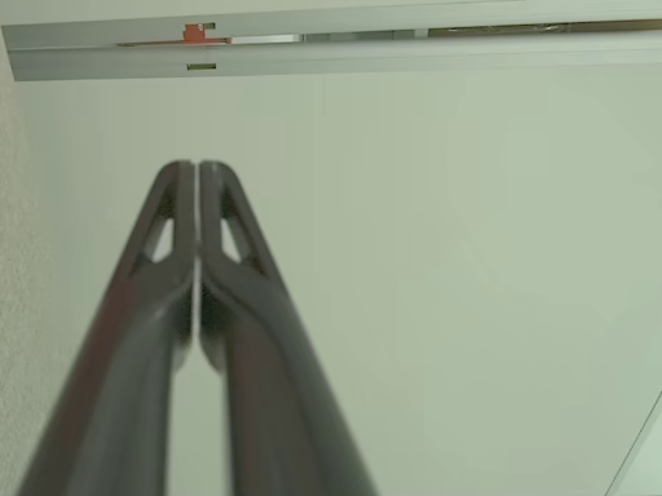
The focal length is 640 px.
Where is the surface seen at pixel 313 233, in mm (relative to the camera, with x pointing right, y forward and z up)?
(-25, 892, 22)

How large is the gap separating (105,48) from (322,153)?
0.990ft

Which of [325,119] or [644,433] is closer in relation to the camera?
[325,119]

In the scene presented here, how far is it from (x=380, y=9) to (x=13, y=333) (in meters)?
0.522

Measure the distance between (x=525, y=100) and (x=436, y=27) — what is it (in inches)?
5.73

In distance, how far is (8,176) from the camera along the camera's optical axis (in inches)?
13.81

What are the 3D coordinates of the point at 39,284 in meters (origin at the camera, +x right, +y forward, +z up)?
(-0.202, 0.418, -0.029)

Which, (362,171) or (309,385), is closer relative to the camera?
(309,385)

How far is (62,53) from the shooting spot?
0.675 metres

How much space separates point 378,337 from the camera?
103.5 centimetres

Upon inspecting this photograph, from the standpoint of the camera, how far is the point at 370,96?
2.514ft

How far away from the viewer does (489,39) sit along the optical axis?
0.734 metres

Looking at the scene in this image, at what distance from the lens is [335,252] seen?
3.009ft

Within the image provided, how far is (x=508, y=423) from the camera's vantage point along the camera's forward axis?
1.183 metres

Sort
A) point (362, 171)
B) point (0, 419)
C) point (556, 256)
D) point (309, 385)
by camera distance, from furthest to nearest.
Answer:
point (556, 256) → point (362, 171) → point (0, 419) → point (309, 385)

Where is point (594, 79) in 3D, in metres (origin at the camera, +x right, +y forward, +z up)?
(0.297, 0.783, 0.197)

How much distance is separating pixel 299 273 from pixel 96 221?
299 mm

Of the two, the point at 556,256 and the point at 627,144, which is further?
the point at 556,256

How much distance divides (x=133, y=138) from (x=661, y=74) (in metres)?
0.619

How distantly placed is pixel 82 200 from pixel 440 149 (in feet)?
1.546

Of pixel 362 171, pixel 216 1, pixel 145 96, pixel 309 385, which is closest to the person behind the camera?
pixel 309 385

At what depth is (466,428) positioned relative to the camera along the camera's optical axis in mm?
1188

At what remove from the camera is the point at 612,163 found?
2.829 feet
